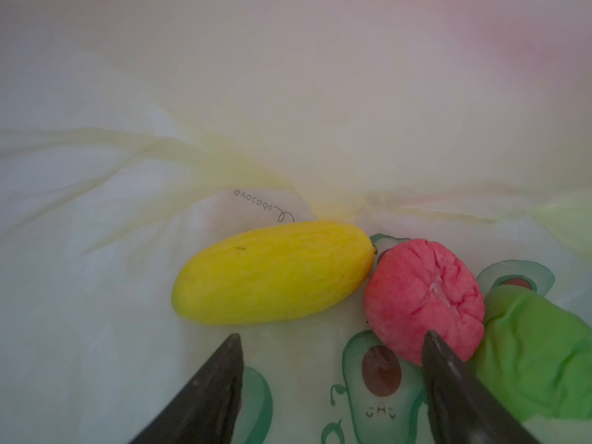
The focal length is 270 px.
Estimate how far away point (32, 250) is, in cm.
18.3
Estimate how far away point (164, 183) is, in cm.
21.9
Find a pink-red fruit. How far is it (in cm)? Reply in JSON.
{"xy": [425, 297], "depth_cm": 15.7}
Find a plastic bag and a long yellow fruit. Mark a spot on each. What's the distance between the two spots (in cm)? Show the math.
Plastic bag: pixel (68, 305), depth ≈ 17.2 cm
Long yellow fruit: pixel (272, 272), depth ≈ 15.8 cm
Difference across the image ≈ 13.6 cm
Depth difference = 17.2 − 15.8 = 1.4 cm
Distance = √(difference across the image² + depth difference²) = √(13.6² + 1.4²) = 13.7 cm
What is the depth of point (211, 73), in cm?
28.5
